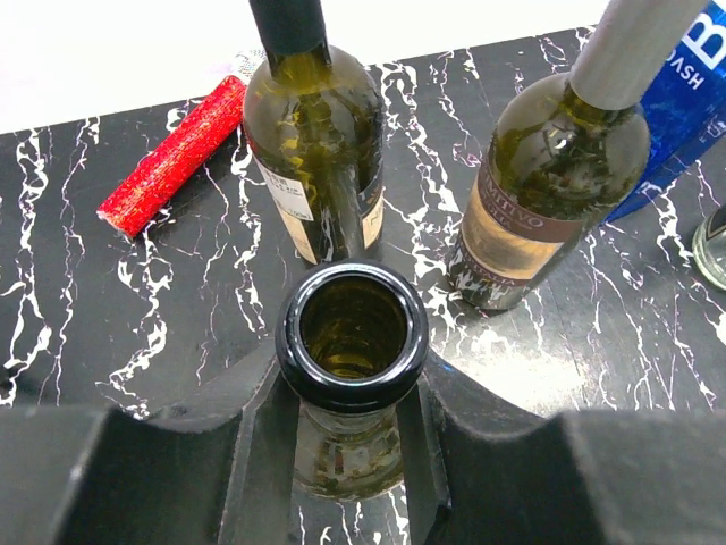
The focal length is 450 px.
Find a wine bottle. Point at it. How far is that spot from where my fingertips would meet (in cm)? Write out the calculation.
Where the fingertips would meet: at (349, 330), depth ~ 14.9 cm
Wine bottle: at (352, 334), depth ~ 13.0 cm
Forward = object depth - fingertip depth = 13.0 - 14.9 = -1.9 cm
Right of the fingertips ~ 0.1 cm
Down from the fingertips ~ -0.1 cm
Distance = sqrt(forward**2 + right**2 + down**2) = sqrt((-1.9)**2 + 0.1**2 + (-0.1)**2) = 1.9 cm
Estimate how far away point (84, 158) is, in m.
0.463
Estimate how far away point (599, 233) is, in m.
0.396
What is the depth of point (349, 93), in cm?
21.2
